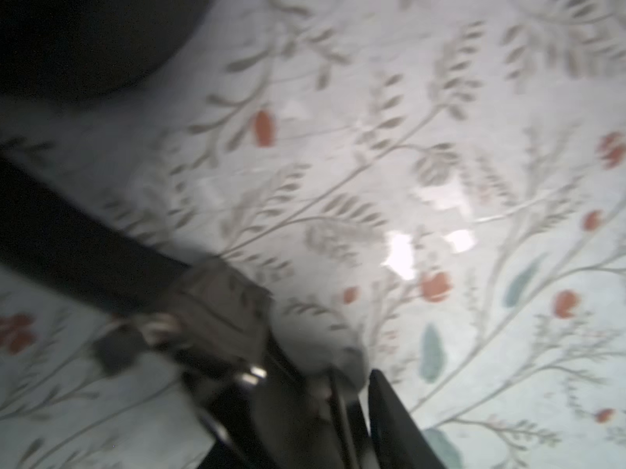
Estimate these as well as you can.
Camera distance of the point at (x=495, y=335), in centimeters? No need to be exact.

10 centimeters

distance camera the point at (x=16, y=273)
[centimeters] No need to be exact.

8 centimeters

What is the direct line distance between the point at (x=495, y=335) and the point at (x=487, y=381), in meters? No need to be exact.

0.02 meters

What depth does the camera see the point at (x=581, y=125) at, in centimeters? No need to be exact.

9 centimeters

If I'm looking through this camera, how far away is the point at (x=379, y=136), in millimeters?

88 millimeters

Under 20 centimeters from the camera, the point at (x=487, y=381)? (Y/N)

Y

